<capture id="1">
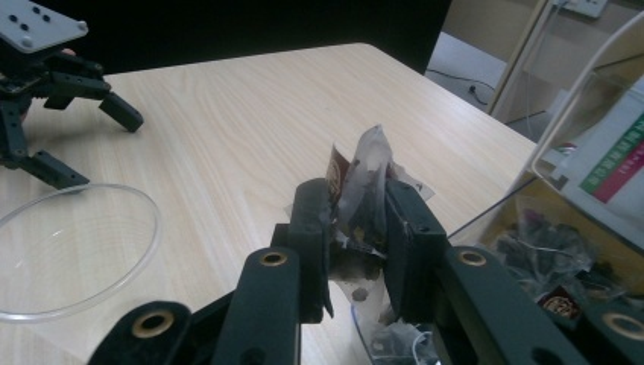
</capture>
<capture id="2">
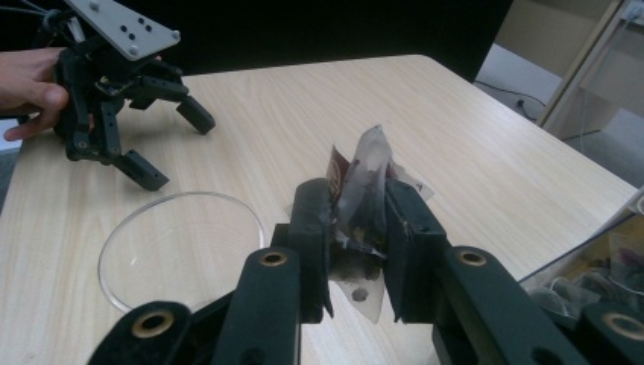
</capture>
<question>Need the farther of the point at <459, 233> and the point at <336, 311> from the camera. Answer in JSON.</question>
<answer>{"result": "point at <459, 233>"}</answer>
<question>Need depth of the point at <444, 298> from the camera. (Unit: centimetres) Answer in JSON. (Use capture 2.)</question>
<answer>{"result_cm": 7.1}</answer>
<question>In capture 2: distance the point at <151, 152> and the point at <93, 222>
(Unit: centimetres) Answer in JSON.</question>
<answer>{"result_cm": 9.6}</answer>
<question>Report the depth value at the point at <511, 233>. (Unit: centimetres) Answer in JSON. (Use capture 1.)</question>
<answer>{"result_cm": 20.9}</answer>
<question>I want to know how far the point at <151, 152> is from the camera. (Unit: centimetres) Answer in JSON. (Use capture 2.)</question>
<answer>{"result_cm": 33.7}</answer>
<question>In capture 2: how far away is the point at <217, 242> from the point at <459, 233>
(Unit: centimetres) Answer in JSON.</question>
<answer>{"result_cm": 20.7}</answer>
